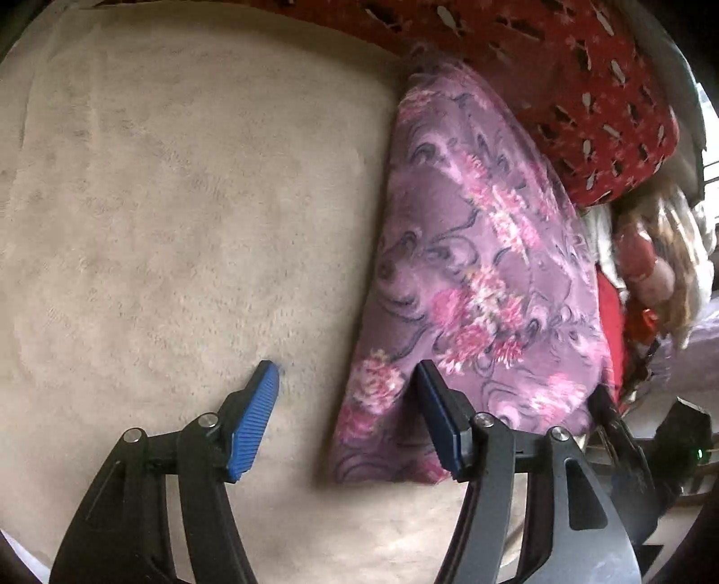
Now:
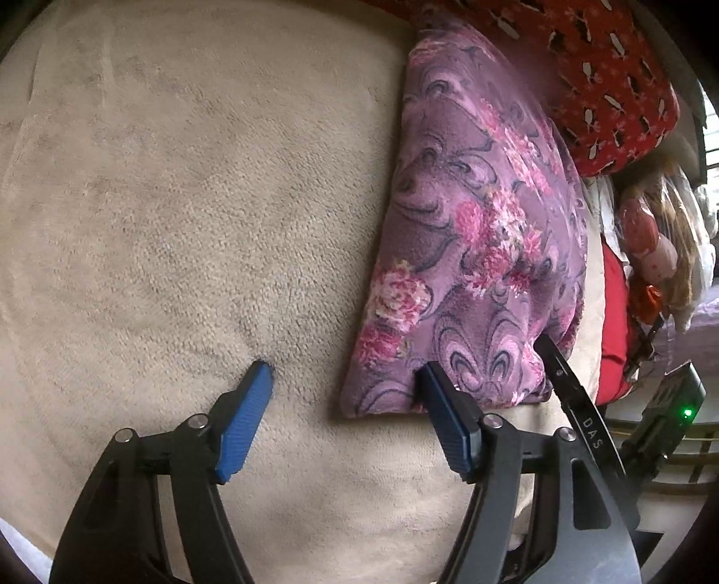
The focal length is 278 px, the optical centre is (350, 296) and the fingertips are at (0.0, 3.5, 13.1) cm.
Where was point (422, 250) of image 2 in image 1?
[397, 341]
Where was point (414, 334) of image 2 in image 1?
[387, 415]
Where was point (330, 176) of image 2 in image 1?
[314, 258]
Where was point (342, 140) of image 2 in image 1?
[327, 214]
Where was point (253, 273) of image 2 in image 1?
[241, 357]
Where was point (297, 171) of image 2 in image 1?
[282, 255]
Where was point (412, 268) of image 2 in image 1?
[388, 357]
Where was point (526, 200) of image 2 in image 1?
[508, 270]
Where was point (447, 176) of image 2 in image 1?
[425, 266]
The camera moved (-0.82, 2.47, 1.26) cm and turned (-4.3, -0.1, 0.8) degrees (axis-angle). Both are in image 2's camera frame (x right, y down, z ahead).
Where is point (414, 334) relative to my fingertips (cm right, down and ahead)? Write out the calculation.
Match in image 1: (387, 415)
Lens distortion: too large to triangulate
Depth by eye ≈ 11.1 cm
Right of the camera = (x - centre x) × depth / focal length = (414 - 350) × 11.1 / 278 = 2.6 cm
Down from the camera = (y - centre y) × depth / focal length = (334 - 296) × 11.1 / 278 = 1.5 cm
Offset = (right, down, depth) - fingertips = (2.6, 1.5, 11.1) - (0.0, 3.5, 13.1) = (2.6, -2.0, -2.0) cm
Between the fingers? no
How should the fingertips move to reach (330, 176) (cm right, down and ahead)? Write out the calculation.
Match in image 1: (314, 258)
Lens distortion: too large to triangulate
Depth by eye ≈ 12.8 cm
Right of the camera ≈ -1.0 cm
Down from the camera ≈ -5.9 cm
Offset = (right, down, depth) - fingertips = (-1.0, -5.9, 12.8) - (0.0, 3.5, 13.1) = (-1.0, -9.4, -0.3) cm
Between the fingers? no
